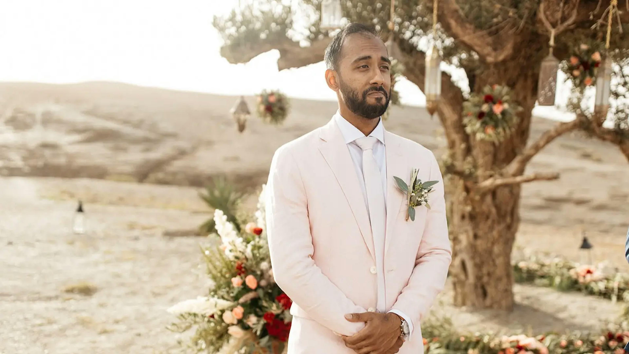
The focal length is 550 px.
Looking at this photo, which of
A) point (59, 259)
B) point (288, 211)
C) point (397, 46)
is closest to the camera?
point (288, 211)

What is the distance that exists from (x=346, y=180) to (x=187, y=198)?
51.1 feet

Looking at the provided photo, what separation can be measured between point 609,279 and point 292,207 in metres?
8.10

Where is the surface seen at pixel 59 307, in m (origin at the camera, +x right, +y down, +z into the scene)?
(-3.47, 1.78, 7.43)

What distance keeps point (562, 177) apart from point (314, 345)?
18.0 m

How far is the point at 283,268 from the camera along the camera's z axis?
207cm

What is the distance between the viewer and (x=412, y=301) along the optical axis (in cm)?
214

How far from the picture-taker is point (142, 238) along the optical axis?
12.8 m

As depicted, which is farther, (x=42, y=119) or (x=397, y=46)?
(x=42, y=119)

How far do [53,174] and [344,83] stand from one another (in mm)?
17059

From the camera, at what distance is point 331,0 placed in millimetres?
4672

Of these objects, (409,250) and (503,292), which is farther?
(503,292)

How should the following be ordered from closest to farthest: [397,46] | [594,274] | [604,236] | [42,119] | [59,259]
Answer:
1. [397,46]
2. [594,274]
3. [59,259]
4. [604,236]
5. [42,119]

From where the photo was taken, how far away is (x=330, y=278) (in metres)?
2.17

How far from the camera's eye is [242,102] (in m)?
6.75

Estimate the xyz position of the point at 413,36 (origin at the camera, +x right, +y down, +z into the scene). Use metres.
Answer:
(1.29, -1.84, 7.17)

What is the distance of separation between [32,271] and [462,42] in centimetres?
800

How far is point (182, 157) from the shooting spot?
61.3 feet

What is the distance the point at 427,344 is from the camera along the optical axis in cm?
506

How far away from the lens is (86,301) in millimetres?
7789

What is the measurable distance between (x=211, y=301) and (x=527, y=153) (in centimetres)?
403

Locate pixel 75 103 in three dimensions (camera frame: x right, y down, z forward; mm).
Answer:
(-8816, -2712, 20109)

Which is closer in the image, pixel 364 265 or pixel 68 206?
pixel 364 265
